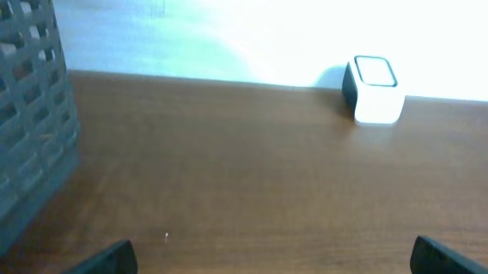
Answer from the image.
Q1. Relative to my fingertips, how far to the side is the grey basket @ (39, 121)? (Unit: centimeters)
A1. left by 23.4

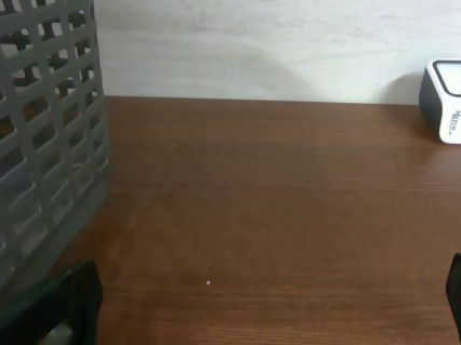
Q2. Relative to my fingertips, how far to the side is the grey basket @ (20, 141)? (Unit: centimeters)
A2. left by 17.5

